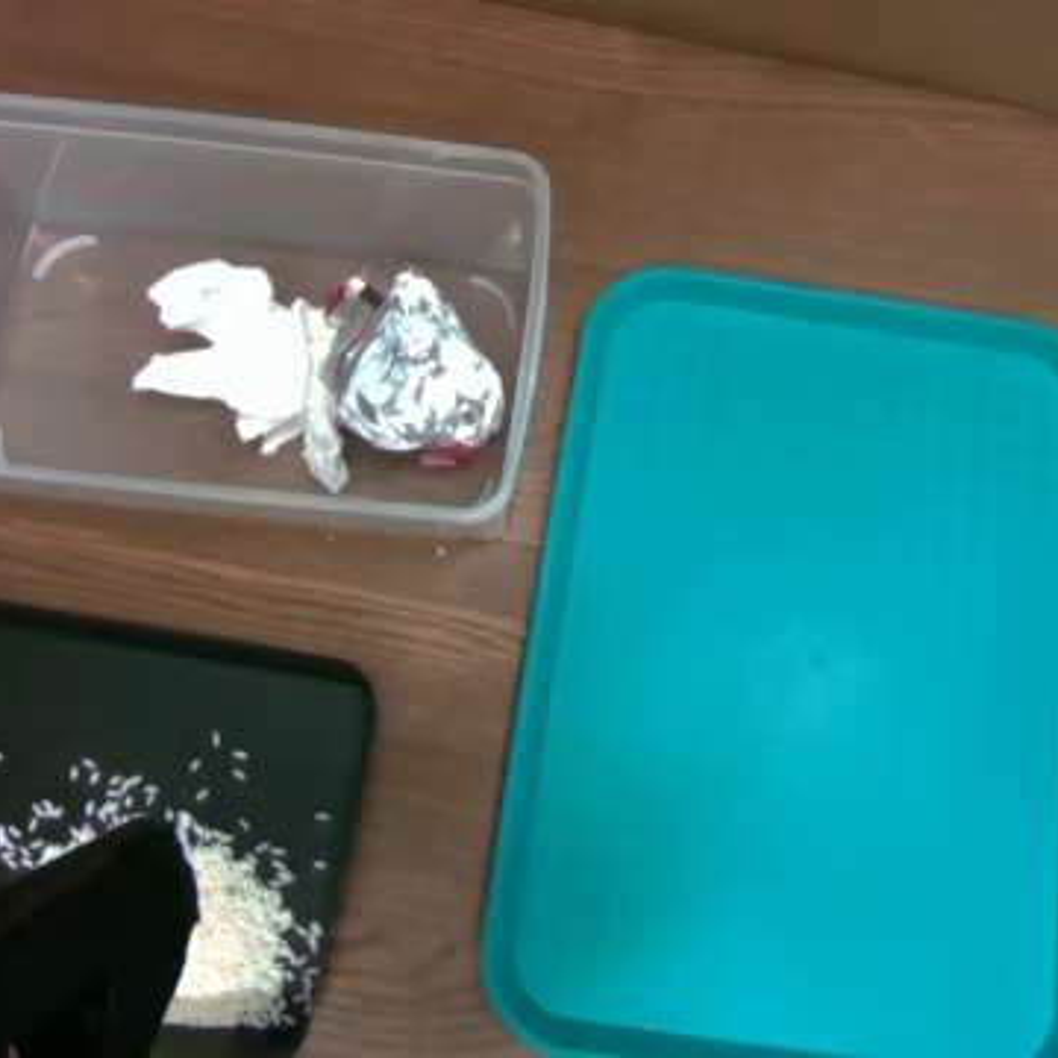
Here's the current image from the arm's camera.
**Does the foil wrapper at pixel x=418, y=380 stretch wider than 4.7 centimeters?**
yes

